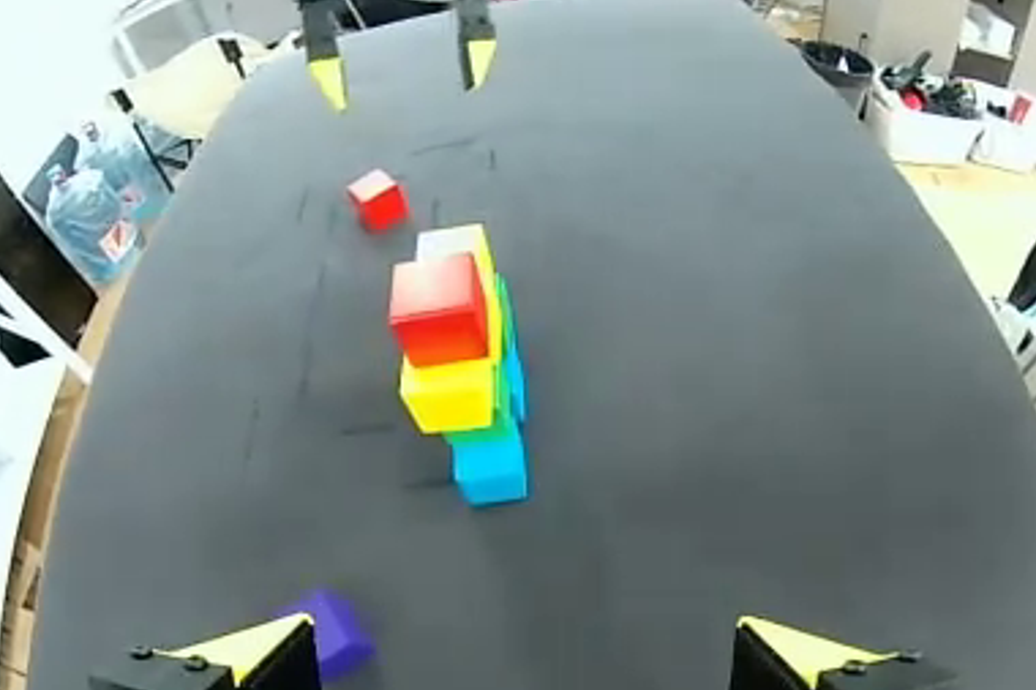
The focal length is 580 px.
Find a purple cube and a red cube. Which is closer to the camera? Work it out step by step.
Purple cube: pixel (342, 647), depth ≈ 22.8 cm
Red cube: pixel (437, 315), depth ≈ 19.8 cm
Compare the depths: 19.8 < 22.8
Closer: red cube
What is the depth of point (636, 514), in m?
0.272
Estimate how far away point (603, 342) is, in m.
0.325
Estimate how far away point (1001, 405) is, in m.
0.266
